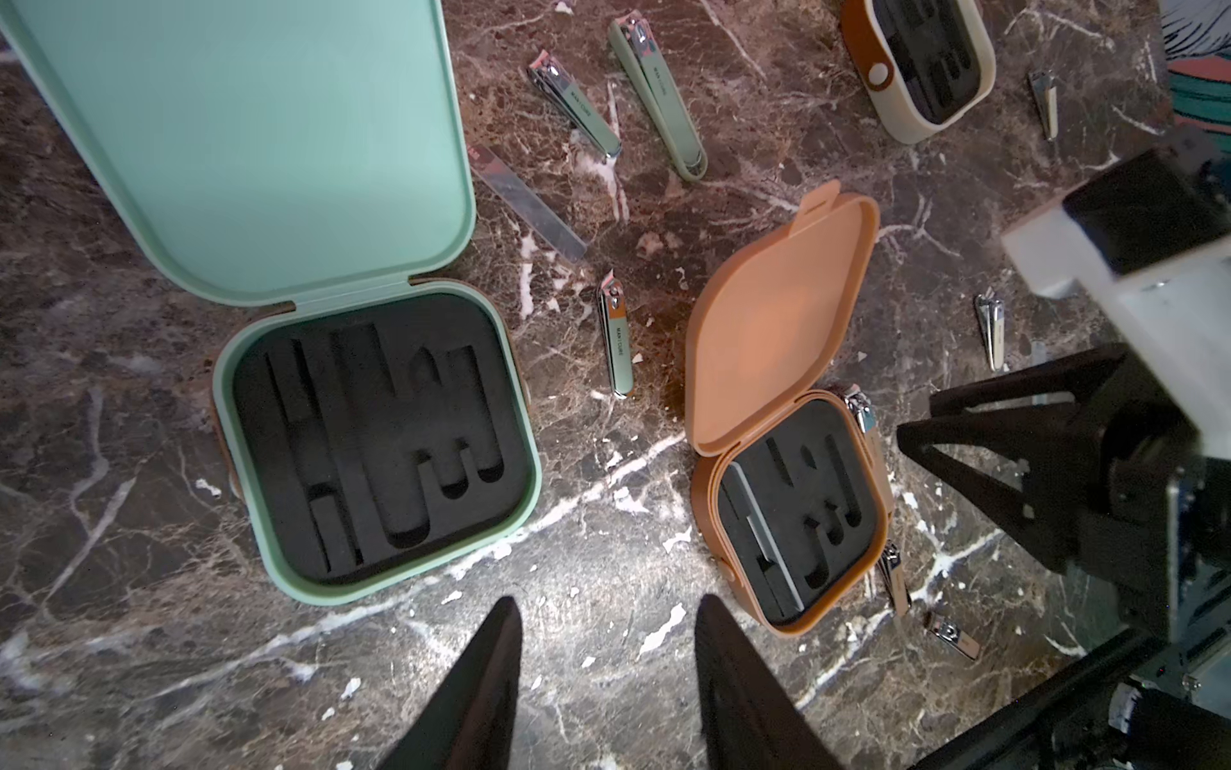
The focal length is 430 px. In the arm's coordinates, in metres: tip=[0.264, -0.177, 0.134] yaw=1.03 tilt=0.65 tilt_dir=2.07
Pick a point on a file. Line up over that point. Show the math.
File: at (529, 201)
Spot straight below the gripper: (522, 516)
Error right in the image ≈ 0.004 m
Error up in the image ≈ 0.140 m
Image right, in the arm's axes = (cos(yaw), sin(yaw)) = (cos(1.03), sin(1.03)) = (0.515, 0.857)
Image up, in the arm's axes = (-sin(yaw), cos(yaw)) = (-0.857, 0.515)
Move = error right × image right + error up × image up = 0.004 × (0.515, 0.857) + 0.140 × (-0.857, 0.515) = (-0.118, 0.076) m
New position = tip + move = (0.264, -0.177) + (-0.118, 0.076) = (0.146, -0.101) m
Length of the move = √((-0.118)² + 0.076²) = 0.140 m
Lined up before the move (within 0.02 m)? 0.140 ≥ 0.02, so no
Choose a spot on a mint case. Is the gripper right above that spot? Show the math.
Mint case: at (379, 440)
Spot straight below the gripper: (522, 516)
Error right in the image ≈ -0.058 m
Error up in the image ≈ 0.033 m
Image right, in the arm's axes = (cos(yaw), sin(yaw)) = (cos(1.03), sin(1.03)) = (0.515, 0.857)
Image up, in the arm's axes = (-sin(yaw), cos(yaw)) = (-0.857, 0.515)
Move = error right × image right + error up × image up = -0.058 × (0.515, 0.857) + 0.033 × (-0.857, 0.515) = (-0.058, -0.033) m
New position = tip + move = (0.264, -0.177) + (-0.058, -0.033) = (0.206, -0.210) m
Length of the move = √((-0.058)² + (-0.033)²) = 0.067 m
Lined up (within 0.02 m)? 0.067 ≥ 0.02, so no
